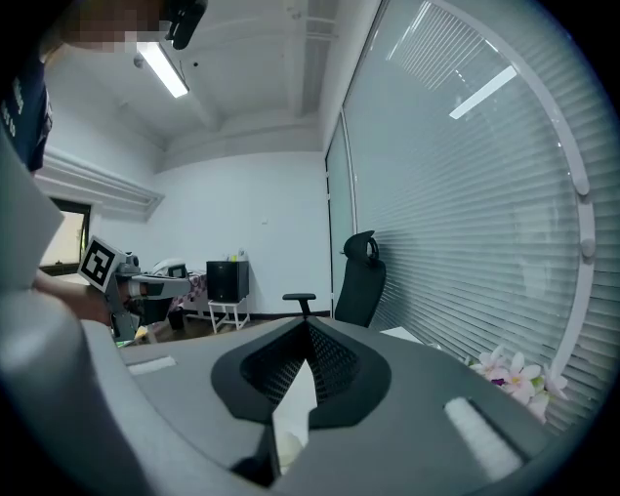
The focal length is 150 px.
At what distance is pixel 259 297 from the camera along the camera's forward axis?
200.3 centimetres

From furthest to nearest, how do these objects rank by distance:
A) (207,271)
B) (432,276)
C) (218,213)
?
(218,213)
(207,271)
(432,276)

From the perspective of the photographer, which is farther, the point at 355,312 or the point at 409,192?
the point at 355,312

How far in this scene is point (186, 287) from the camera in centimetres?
20.9

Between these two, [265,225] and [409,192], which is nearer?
[409,192]

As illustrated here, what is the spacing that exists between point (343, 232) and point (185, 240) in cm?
231.0

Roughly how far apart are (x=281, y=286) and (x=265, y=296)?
0.934 feet

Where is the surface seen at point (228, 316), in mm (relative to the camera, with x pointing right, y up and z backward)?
(-1239, -1063, -1979)

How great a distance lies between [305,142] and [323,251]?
1.78 metres

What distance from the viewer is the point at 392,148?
22.88 inches

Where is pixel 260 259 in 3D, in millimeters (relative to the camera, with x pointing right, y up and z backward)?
(-696, -159, -1994)

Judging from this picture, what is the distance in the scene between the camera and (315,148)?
2.07 m

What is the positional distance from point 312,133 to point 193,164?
81.10 inches

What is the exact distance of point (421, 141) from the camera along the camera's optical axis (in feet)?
1.32

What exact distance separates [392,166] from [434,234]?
392 millimetres

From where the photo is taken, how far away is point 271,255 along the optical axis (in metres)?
2.01

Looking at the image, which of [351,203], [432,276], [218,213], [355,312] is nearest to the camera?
[432,276]

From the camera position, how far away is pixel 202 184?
1879 mm

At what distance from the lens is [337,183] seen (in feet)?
5.01

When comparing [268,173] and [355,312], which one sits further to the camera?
[268,173]

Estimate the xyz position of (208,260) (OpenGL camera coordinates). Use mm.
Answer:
(-1496, -186, -1917)

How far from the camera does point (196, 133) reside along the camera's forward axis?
6.172 feet

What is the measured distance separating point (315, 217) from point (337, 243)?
1.857 feet
